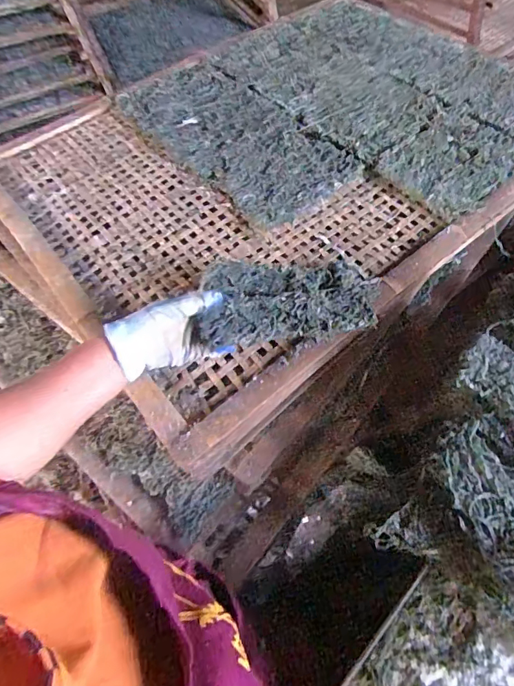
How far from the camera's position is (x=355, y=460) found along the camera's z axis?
0.622 meters

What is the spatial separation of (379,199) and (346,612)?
0.596 meters

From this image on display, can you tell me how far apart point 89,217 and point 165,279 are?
21.7 cm

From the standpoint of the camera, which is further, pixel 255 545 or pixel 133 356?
pixel 255 545

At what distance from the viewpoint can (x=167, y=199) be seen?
78.6 cm

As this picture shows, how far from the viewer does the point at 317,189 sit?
711 mm

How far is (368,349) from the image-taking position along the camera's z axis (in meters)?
0.662

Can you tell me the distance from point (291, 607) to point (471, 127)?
0.801m

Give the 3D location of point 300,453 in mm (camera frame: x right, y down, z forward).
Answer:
(70, 152, 630)

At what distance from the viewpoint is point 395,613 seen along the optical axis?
1.520 ft

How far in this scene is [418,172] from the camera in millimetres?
696

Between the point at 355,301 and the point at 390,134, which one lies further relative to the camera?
the point at 390,134

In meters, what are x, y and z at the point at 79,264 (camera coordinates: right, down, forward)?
(-0.259, -0.125, 0.748)

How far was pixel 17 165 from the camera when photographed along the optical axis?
3.069 ft

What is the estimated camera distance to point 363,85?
85.5 centimetres

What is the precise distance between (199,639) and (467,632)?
305mm

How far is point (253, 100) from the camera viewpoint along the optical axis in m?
0.883

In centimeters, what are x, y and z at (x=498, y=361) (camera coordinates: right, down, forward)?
(25.9, 1.8, 43.5)

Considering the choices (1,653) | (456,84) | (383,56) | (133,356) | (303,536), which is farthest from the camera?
(383,56)

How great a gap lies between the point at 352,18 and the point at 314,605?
1234 mm

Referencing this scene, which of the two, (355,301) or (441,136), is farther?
(441,136)

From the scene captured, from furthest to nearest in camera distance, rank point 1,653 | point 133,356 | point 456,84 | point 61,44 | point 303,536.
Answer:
point 61,44, point 456,84, point 303,536, point 133,356, point 1,653

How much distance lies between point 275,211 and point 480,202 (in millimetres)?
324
